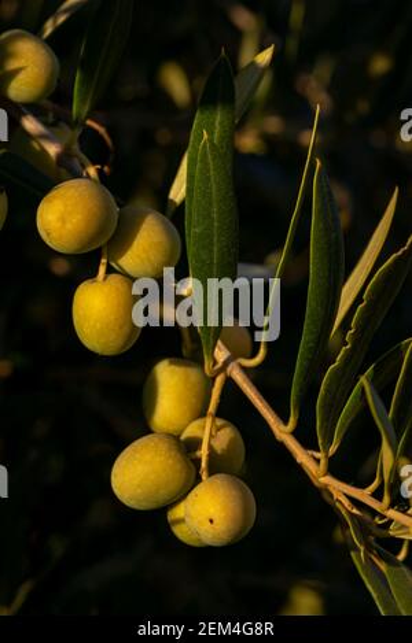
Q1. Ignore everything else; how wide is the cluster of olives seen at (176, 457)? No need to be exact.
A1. 4 cm

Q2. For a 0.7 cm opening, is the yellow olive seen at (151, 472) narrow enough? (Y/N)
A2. N

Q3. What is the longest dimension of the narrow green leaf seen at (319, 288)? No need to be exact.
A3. 7 cm

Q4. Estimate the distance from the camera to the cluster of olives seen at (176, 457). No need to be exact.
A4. 39 cm

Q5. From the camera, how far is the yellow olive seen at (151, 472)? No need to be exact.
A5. 39 cm

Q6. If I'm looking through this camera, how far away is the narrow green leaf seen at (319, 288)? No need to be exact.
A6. 39 cm

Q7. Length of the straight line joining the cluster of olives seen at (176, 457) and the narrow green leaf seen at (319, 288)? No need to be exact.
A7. 6 cm

